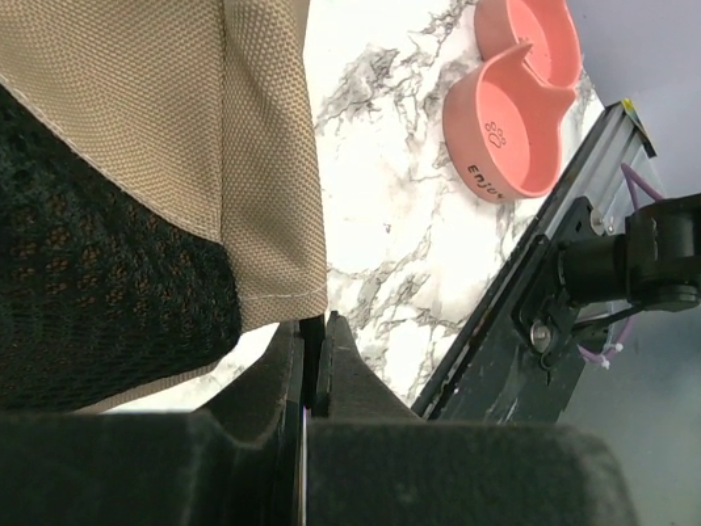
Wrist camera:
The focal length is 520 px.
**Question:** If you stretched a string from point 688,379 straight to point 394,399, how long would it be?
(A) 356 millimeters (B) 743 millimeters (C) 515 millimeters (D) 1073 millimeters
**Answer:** B

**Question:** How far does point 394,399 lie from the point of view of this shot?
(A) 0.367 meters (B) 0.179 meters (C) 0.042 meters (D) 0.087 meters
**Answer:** D

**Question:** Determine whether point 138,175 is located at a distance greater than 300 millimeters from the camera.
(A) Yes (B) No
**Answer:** B

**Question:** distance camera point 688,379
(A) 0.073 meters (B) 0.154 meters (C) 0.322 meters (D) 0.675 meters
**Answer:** D

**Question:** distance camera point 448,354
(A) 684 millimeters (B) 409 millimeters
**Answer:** B

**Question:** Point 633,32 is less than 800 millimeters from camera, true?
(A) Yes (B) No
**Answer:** A

